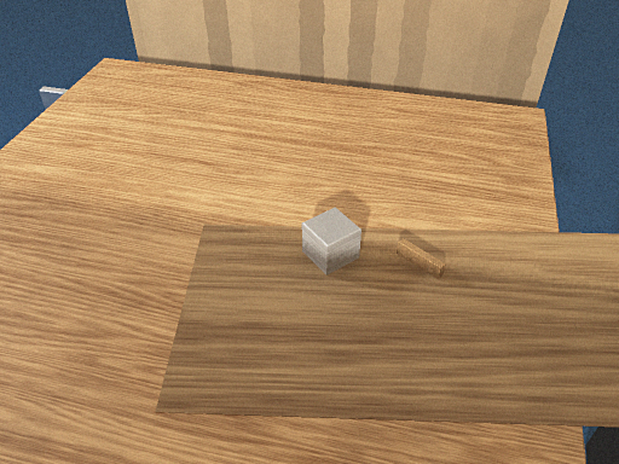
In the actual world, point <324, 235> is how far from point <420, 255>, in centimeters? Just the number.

10.7

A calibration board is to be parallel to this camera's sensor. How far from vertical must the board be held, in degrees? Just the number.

43

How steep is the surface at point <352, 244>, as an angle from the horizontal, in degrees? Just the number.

90

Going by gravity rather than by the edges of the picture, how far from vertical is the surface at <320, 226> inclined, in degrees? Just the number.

90

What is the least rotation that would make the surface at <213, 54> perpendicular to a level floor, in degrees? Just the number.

0

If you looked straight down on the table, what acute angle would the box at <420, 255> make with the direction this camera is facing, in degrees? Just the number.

45

